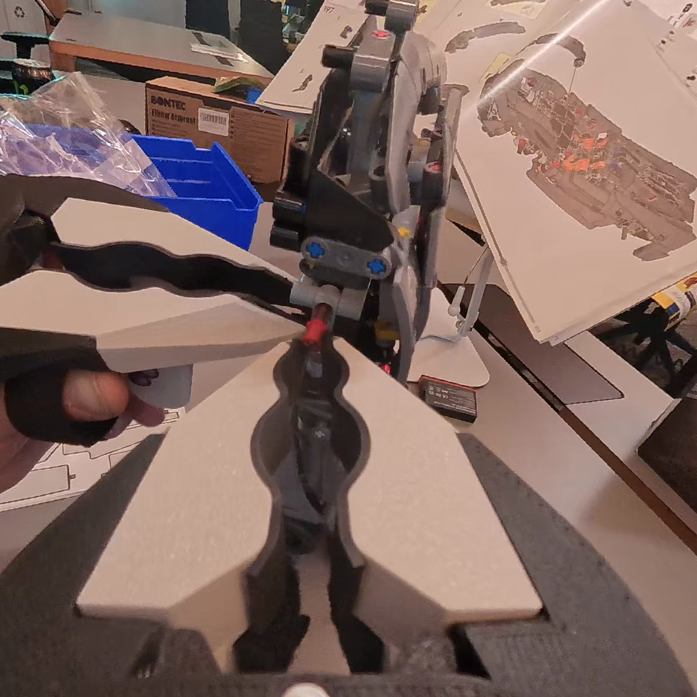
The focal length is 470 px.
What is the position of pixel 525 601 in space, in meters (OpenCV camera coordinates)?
(0.024, 0.035, 0.064)

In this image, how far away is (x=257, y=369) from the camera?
0.371 feet

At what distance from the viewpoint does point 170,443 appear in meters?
0.088

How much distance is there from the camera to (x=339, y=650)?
0.257 metres

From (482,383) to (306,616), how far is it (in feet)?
1.027

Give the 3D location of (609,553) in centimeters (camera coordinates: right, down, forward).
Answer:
(19.5, 15.7, 36.4)

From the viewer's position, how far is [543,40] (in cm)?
41.7

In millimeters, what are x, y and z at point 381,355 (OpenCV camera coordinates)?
(10, 3, 156)

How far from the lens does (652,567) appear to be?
14.29 inches

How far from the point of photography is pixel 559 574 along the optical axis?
0.225ft

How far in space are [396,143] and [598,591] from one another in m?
0.101

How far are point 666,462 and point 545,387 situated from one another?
0.427ft

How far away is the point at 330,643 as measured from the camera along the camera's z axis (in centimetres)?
25.8

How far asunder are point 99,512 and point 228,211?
1.534ft

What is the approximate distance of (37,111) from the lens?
1.778 ft

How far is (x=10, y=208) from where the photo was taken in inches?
6.41
